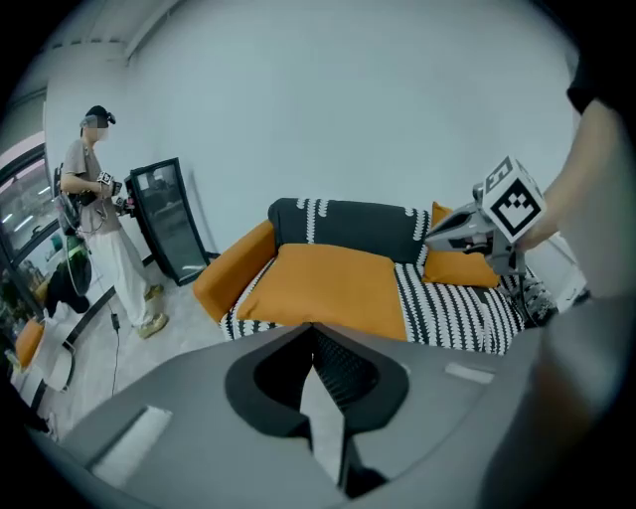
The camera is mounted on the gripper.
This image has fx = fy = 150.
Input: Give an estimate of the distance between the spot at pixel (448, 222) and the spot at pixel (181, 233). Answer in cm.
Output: ~160.5 centimetres
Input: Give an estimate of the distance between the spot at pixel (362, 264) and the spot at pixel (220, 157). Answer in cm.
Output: ~111.8 centimetres
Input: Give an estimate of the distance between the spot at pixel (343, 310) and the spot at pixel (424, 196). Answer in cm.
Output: ~74.5 centimetres
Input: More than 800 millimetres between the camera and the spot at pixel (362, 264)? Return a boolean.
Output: false
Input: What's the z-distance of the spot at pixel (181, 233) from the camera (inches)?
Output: Approximately 40.1 inches.
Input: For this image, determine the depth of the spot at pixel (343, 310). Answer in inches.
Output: Approximately 14.9 inches.
